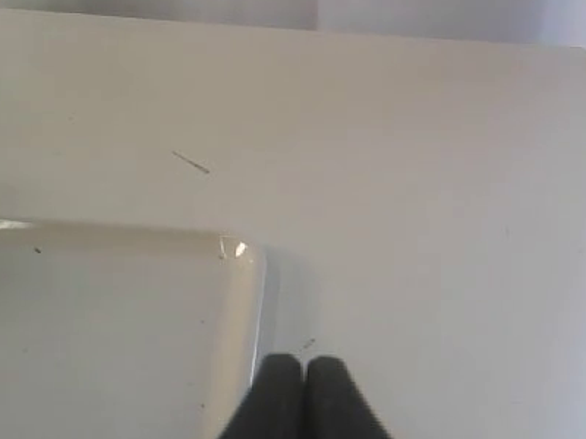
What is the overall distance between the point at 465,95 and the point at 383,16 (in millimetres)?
154

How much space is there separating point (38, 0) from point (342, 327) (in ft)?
1.680

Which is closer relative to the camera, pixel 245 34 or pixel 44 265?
pixel 44 265

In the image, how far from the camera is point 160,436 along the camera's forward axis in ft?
0.996

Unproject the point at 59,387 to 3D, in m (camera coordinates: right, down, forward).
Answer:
(-0.104, 0.074, 0.325)

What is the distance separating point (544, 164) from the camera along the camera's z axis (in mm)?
511

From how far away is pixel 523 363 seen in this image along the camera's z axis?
0.353 m

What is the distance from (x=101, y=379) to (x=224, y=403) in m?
0.058

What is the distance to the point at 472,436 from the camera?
0.316 meters

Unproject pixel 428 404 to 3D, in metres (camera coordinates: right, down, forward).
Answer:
(0.061, 0.084, 0.328)

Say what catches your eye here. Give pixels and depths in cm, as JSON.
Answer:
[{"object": "tray", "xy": [52, 373], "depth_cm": 33.1}]

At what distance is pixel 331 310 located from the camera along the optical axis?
37.5cm

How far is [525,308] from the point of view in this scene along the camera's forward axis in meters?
0.386

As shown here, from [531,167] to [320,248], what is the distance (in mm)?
183

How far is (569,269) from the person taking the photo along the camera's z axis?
0.415 m

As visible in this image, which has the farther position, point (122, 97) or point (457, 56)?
point (457, 56)

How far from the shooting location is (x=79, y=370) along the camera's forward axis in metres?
0.333

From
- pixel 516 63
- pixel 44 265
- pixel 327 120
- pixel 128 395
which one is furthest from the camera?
pixel 516 63
